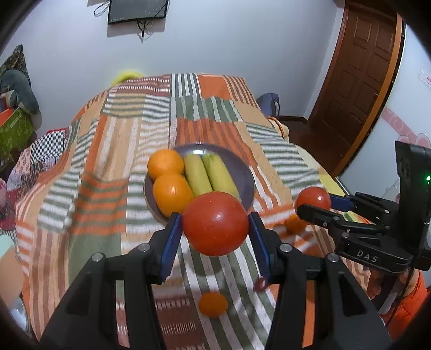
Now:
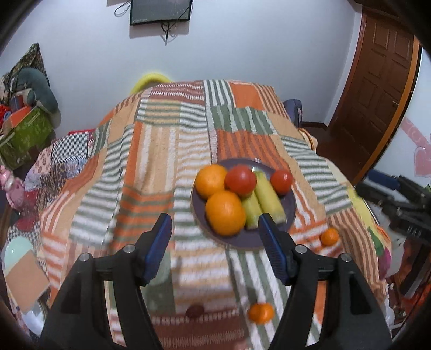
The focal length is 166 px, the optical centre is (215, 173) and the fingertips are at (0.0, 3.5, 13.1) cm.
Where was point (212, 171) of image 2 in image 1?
[163, 154]
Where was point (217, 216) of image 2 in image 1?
[160, 196]
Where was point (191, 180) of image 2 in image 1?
[145, 165]
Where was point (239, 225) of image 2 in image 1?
[183, 205]
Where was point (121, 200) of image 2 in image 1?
[80, 186]
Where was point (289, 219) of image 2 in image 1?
[245, 202]
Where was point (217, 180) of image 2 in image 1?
[168, 163]
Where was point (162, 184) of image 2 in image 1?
[121, 171]
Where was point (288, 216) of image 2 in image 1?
[245, 198]
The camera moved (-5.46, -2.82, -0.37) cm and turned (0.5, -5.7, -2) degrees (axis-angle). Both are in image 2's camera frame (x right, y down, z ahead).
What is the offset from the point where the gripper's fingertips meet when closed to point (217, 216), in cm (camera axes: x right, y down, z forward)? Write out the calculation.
In image 1: (160, 196)
Lens distortion: small
Without the rotation = (160, 196) rotated by (-0.5, 5.7, 2) degrees = (177, 195)
Shift in x = 177 − 217 = -40 px
Pixels from centre = 177 − 215 = -38 px
Depth = (focal length × move right − pixels from centre × move ahead) / shift = (166 × (-5.46) − (-38) × (-0.37)) / (-40) = (-906.36 − 14.06) / (-40) = -920.42 / (-40) = 23.0 cm
Right of the camera = (x − centre x) × depth / focal length = (217 − 215) × 23.0 / 166 = 0.3 cm
Down from the camera = (y − centre y) × depth / focal length = (216 − 173) × 23.0 / 166 = 6.0 cm
From the fingertips = (right, down, depth) − fingertips = (0.3, 6.0, 23.0) − (0.0, 3.5, 13.1) = (0.3, 2.5, 9.9) cm
Is that point where the fingertips would close? no
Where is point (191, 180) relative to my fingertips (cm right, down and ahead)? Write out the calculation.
In image 1: (145, 165)
Lens distortion: too large to triangulate
Depth by eye ≈ 31.4 cm
Right of the camera ≈ -4.7 cm
Down from the camera ≈ 1.2 cm
From the fingertips = (right, down, depth) − fingertips = (-4.7, 1.2, 31.4) − (0.0, 3.5, 13.1) = (-4.7, -2.3, 18.3) cm
Is that point where the fingertips would close? no
